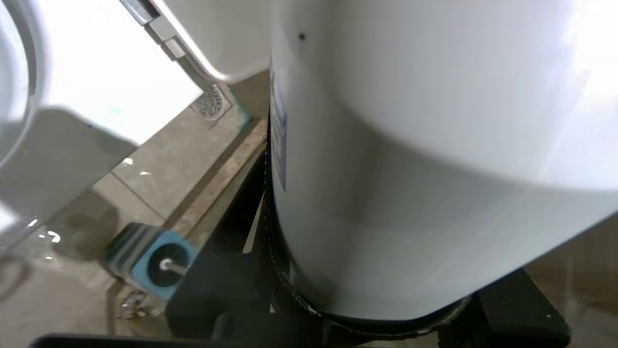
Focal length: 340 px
> Which is closer: the point at (224, 107), the point at (56, 75)? Use a full sentence.
Of the point at (224, 107) and the point at (56, 75), the one in front from the camera's view is the point at (56, 75).
> Which is closer: the point at (236, 321), the point at (81, 68)? Use a full sentence.
Of the point at (236, 321) and the point at (81, 68), the one in front from the camera's view is the point at (236, 321).
> Which is closer: the point at (179, 44), the point at (60, 260)? Use a full sentence.
Of the point at (179, 44) and the point at (60, 260), the one in front from the camera's view is the point at (179, 44).
> In the actual world, the point at (224, 107) is how far from the point at (60, 260)? Use a full sentence.
The distance separating the point at (224, 107) and the point at (60, 260) is roughly 0.493 meters.
> How far does the point at (71, 67) lie from the point of view of this shot? Use a full sentence.
Measured from the camera, the point at (71, 67) is 0.292 meters away.
